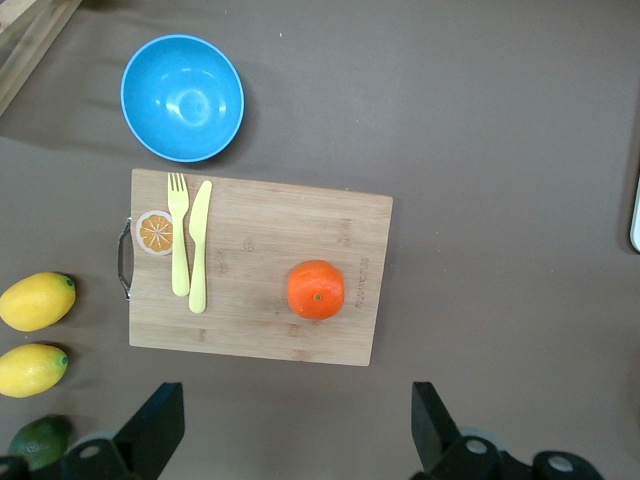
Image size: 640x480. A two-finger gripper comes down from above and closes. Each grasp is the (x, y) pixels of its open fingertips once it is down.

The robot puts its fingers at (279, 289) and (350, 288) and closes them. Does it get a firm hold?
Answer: Yes

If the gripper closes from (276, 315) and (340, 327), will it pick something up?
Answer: No

